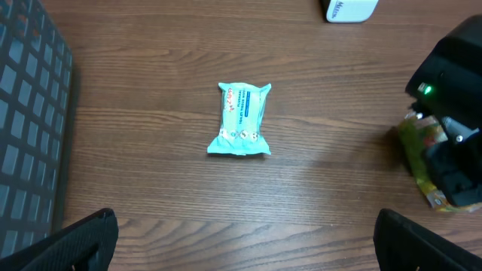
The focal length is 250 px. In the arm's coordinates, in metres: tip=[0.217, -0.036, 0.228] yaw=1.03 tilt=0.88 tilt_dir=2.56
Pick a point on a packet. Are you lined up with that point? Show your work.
Packet: at (239, 140)
Spot straight below the gripper: (229, 238)
Gap right in the image ≈ 0.010 m
Gap up in the image ≈ 0.126 m
Image right, in the arm's axes = (cos(yaw), sin(yaw)) = (cos(1.03), sin(1.03)) = (0.515, 0.857)
Image up, in the arm's axes = (-sin(yaw), cos(yaw)) = (-0.857, 0.515)
Move = gap right × image right + gap up × image up = 0.010 × (0.515, 0.857) + 0.126 × (-0.857, 0.515) = (-0.103, 0.073) m
New position = tip + move = (0.217, -0.036) + (-0.103, 0.073) = (0.114, 0.037) m
Distance to move = √((-0.103)² + 0.073²) = 0.126 m
Lined up (within 0.02 m)? 0.126 ≥ 0.02, so no
